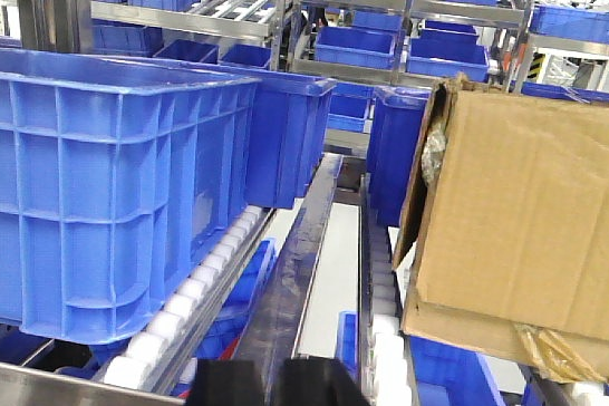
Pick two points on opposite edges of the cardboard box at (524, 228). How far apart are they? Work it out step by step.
True size: about 19.5 cm
Edges: (502, 358), (547, 99)
Size in pixels = sqrt((547 - 502)^2 + (358 - 99)^2) = 263 px
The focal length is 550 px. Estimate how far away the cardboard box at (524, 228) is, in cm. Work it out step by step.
Distance from the camera = focal length * true size / size in pixels = 550 * 19.5 / 263 = 40.8 cm
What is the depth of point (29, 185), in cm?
33.9
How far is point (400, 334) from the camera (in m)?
0.469
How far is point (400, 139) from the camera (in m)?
0.726
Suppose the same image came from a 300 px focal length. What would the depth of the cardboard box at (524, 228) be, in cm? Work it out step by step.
Distance from the camera = focal length * true size / size in pixels = 300 * 19.5 / 263 = 22.2 cm
